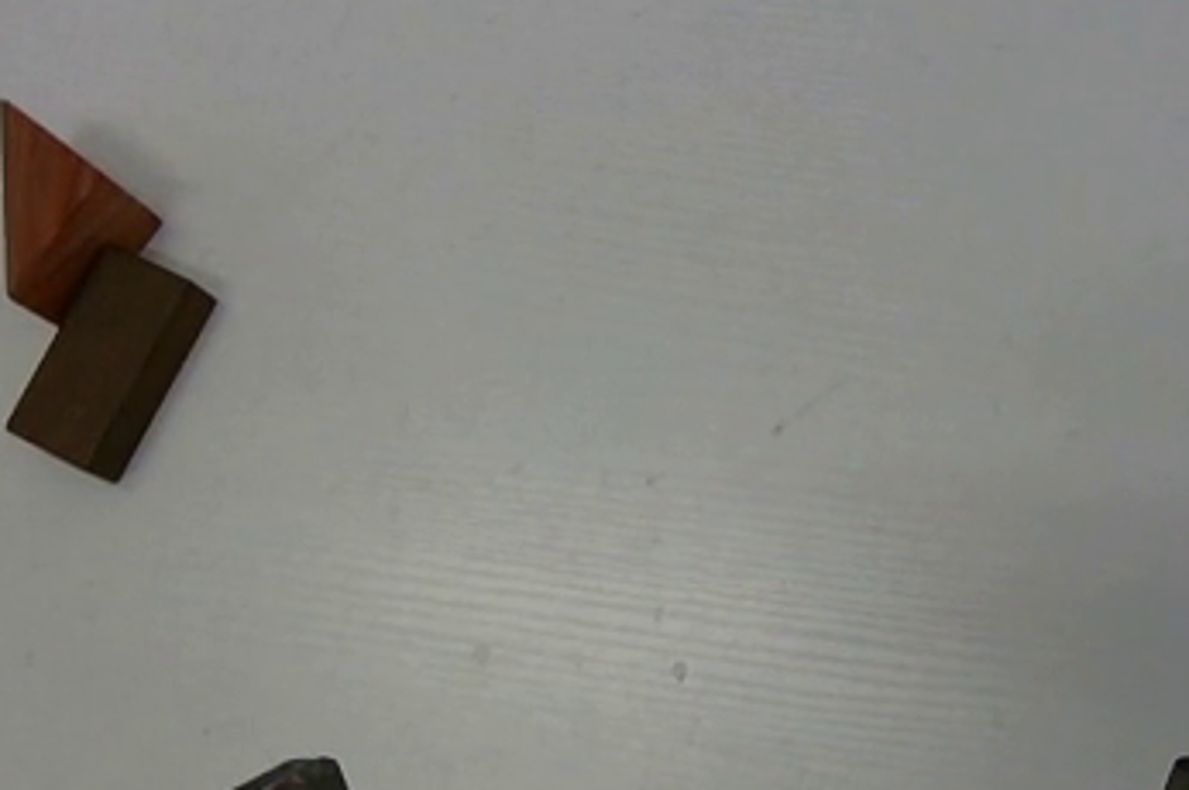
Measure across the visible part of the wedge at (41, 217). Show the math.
True size ≈ 3.6 cm
Edge pixels: (5, 264), (87, 159)
Apparent size = √((87 − 5)² + (264 − 159)²) = 133 px
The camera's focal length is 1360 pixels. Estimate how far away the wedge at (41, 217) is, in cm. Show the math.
Depth = focal length × true size / apparent size = 1360 × 3.6 / 133 = 36.8 cm
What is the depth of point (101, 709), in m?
0.36
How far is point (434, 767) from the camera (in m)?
0.35
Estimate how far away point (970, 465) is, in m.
0.34
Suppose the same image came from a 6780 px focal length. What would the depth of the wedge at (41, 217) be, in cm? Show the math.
Depth = focal length × true size / apparent size = 6780 × 3.6 / 133 = 183.5 cm
